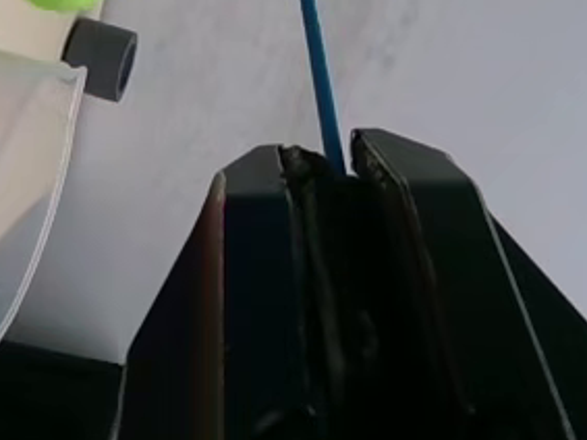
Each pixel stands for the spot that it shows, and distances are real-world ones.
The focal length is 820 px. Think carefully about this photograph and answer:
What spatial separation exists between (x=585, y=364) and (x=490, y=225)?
13 millimetres

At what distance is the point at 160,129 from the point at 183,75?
0.181ft

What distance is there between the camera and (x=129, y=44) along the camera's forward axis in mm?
593

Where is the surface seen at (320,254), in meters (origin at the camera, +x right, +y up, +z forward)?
(0.002, -0.003, 0.073)

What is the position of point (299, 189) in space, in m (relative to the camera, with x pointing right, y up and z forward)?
(0.000, 0.003, 0.080)

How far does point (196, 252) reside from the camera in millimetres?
69

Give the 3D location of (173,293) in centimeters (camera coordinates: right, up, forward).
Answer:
(-1.0, -0.6, 6.7)

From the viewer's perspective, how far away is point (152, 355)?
6.4 centimetres

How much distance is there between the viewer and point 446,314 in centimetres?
6.3

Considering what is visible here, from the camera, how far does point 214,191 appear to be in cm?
7.5

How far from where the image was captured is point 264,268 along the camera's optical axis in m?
0.066

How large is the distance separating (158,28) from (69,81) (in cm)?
50.9

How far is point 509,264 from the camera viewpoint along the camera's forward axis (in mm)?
69

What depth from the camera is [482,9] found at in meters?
0.678

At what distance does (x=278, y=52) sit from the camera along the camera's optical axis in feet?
2.363
